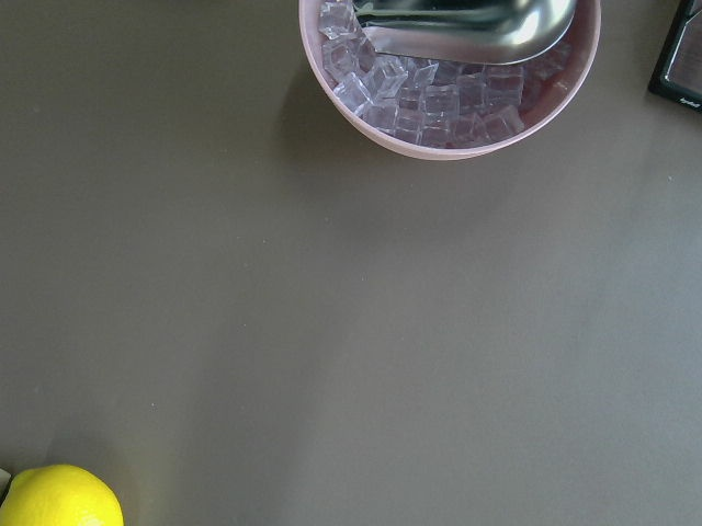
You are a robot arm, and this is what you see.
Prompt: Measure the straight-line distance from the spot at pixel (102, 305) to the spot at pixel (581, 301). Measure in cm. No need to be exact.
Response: 38

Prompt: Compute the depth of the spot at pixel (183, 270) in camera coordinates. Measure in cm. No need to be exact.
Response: 41

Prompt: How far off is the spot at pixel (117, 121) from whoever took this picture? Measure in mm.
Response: 424

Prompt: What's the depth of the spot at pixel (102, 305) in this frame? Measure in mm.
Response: 406

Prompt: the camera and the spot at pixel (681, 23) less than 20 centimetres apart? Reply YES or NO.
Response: NO

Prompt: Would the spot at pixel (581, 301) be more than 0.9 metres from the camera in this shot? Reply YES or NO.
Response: NO

